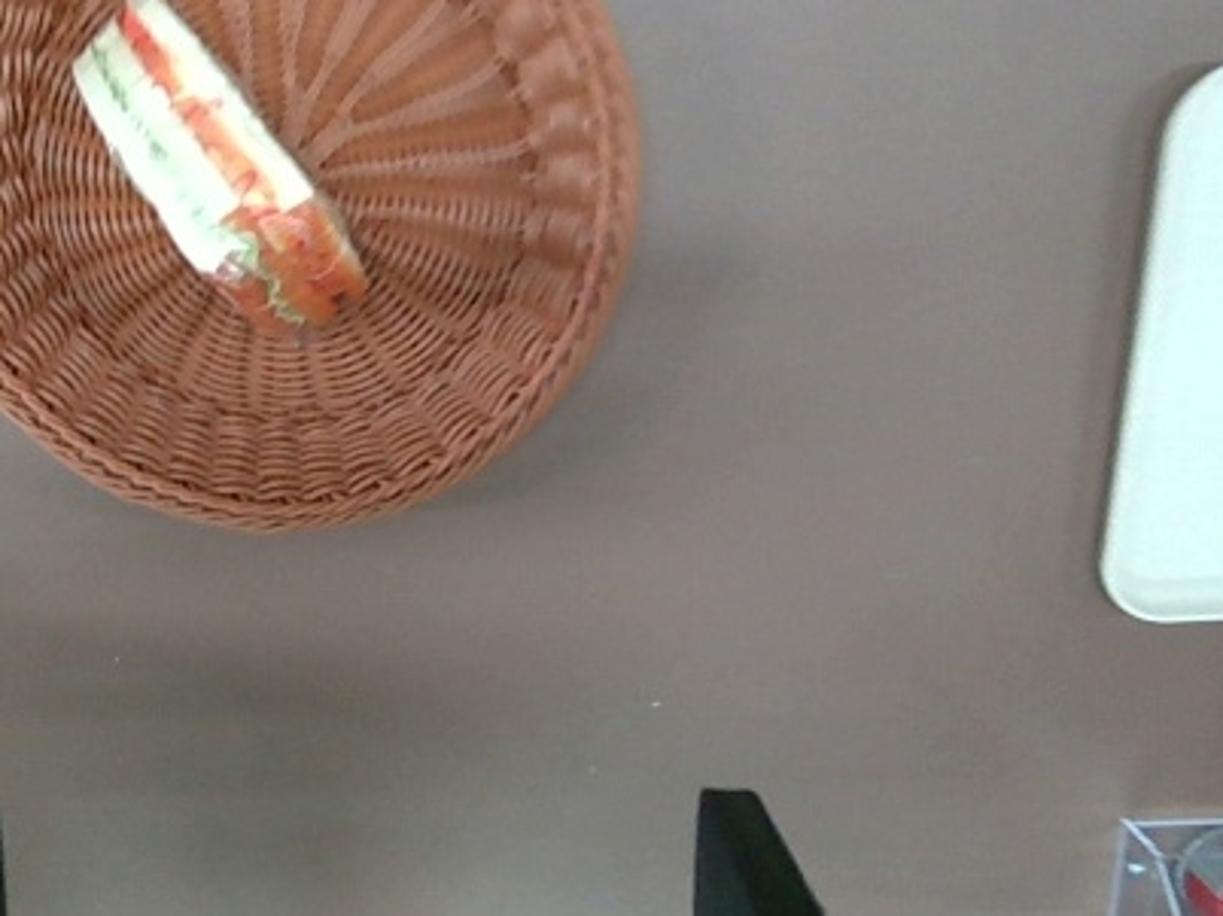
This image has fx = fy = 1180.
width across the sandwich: 5.2 centimetres.
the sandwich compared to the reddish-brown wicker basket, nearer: The sandwich.
